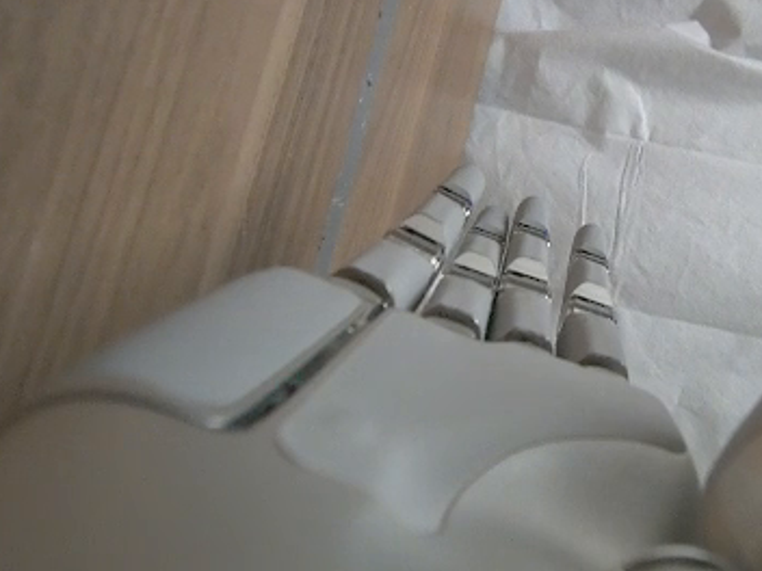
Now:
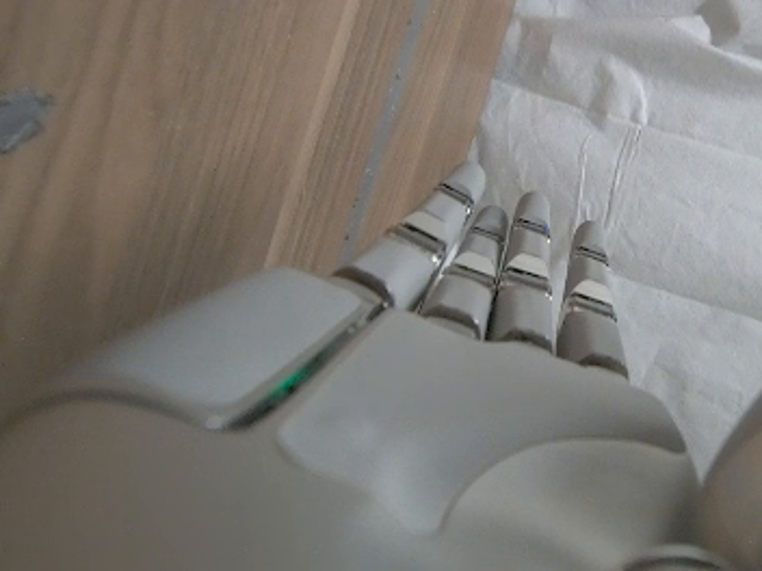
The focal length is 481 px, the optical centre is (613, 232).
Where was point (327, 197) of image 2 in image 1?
[281, 237]
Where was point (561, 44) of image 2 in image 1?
[550, 59]
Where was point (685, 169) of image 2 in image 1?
[694, 185]
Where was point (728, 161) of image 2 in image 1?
[740, 172]
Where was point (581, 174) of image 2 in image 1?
[581, 199]
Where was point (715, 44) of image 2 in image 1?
[716, 48]
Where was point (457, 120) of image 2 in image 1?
[440, 146]
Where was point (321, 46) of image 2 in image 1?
[259, 23]
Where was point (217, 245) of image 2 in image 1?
[95, 312]
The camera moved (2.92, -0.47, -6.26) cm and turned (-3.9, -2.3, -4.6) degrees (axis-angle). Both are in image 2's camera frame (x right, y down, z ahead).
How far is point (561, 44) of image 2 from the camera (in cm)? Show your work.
In image 1: (550, 59)
Lens distortion: small, but non-square pixels can throw off triangulation
Depth ~ 58.9 cm
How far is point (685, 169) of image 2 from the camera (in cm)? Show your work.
In image 1: (694, 185)
Lens distortion: small
With the camera's turn undone = (694, 185) rotated by (3.9, 2.3, 4.6) degrees = (720, 159)
Shift in x = 720 - 685 = 35 px
Pixels from centre = 720 - 613 = 107 px
Depth = (focal length * move right - pixels from centre * move ahead) / shift = (481 * 2.92 - 107 * (-6.26)) / 35 = (1404.52 - (-669.82)) / 35 = 2074.34 / 35 = 59.3 cm
